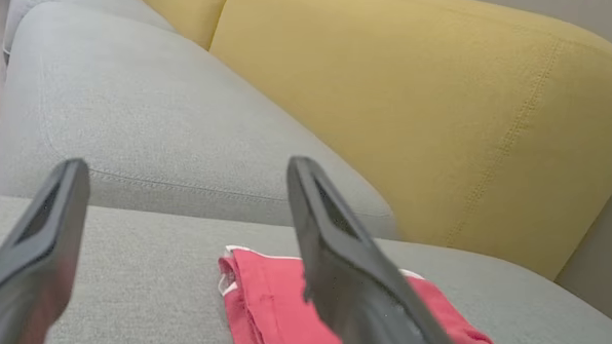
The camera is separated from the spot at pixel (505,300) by 56 cm.
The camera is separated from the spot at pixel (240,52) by 144 cm.
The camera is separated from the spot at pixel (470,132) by 81 cm.
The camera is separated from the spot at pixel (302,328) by 28 cm.
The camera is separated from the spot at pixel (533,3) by 112 cm.
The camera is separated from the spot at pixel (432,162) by 85 cm.
